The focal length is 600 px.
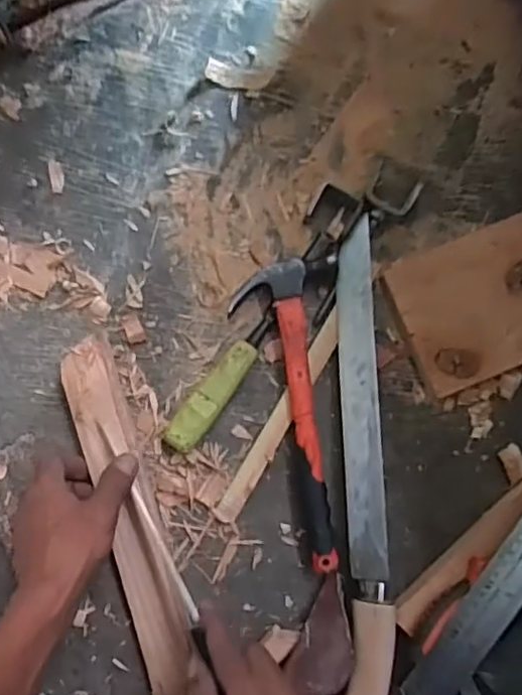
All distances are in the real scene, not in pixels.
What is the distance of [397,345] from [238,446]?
0.166m

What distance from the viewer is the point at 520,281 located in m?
0.546

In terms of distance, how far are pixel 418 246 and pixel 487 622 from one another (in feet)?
1.058

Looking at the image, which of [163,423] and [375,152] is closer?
[163,423]

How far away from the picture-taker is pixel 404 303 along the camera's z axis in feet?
1.758

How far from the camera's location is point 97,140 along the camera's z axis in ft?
1.842

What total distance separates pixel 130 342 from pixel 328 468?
0.678 feet

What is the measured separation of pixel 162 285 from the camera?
547 mm

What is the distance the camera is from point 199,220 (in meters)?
0.558

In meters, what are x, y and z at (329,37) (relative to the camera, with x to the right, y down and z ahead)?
(0.055, -0.265, 0.588)

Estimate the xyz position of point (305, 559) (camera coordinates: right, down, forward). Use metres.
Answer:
(0.038, 0.189, 0.512)

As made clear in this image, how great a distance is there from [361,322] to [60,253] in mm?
270

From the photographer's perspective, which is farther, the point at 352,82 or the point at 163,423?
the point at 352,82

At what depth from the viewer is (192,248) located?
554 millimetres

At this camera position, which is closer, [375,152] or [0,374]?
[0,374]

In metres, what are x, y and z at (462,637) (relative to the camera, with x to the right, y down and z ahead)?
(0.161, 0.236, 0.470)

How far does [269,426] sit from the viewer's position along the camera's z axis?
52.0 centimetres

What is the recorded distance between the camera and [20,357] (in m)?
0.528

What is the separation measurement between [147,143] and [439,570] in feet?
1.488

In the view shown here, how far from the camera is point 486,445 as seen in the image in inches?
21.19

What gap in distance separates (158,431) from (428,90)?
15.13 inches
